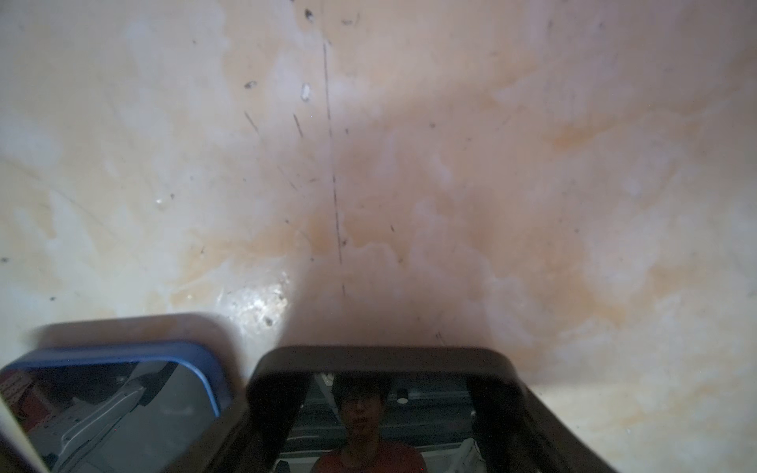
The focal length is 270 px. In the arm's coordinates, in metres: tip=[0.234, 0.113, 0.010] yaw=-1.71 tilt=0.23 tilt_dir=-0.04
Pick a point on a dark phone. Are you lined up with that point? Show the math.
Dark phone: at (521, 439)
Where the gripper would land: (380, 374)
Gap right in the picture ~ 0.039 m
Gap up in the picture ~ 0.003 m
Picture right, in the arm's axes = (cos(yaw), sin(yaw)) = (cos(-1.71), sin(-1.71)) = (-0.139, -0.990)
Picture up, in the arm's axes = (-sin(yaw), cos(yaw)) = (0.990, -0.139)
Move = gap right * picture right + gap up * picture up = 0.039 * (-0.139, -0.990) + 0.003 * (0.990, -0.139) = (-0.002, -0.039) m
Target = tip + move = (0.234, 0.113) + (-0.002, -0.039) = (0.232, 0.074) m
Distance to move = sqrt((-0.002)**2 + (-0.039)**2) = 0.039 m
Lined up (within 0.02 m)? 0.039 >= 0.02, so no
